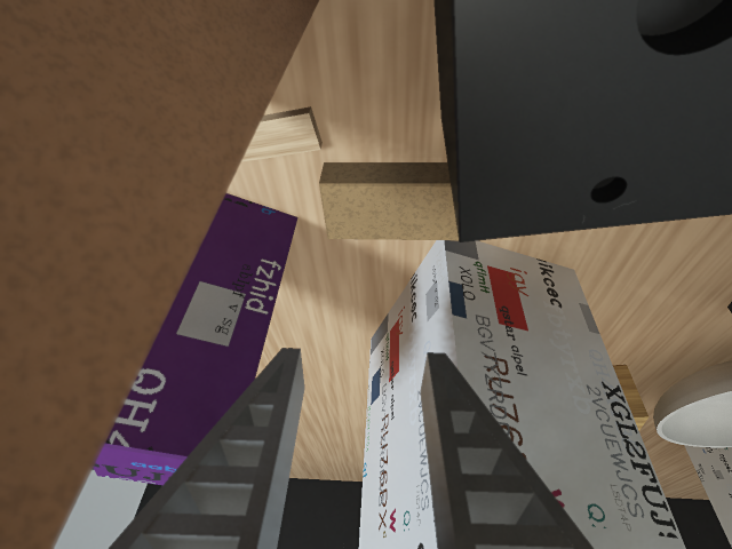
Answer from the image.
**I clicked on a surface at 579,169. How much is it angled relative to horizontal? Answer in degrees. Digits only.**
0

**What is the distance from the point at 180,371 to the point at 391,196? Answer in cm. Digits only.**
10

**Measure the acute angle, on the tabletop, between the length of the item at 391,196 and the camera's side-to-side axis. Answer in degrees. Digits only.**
2

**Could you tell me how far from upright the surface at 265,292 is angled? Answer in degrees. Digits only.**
0

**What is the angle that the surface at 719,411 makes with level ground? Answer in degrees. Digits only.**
32

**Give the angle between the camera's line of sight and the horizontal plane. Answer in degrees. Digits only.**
41

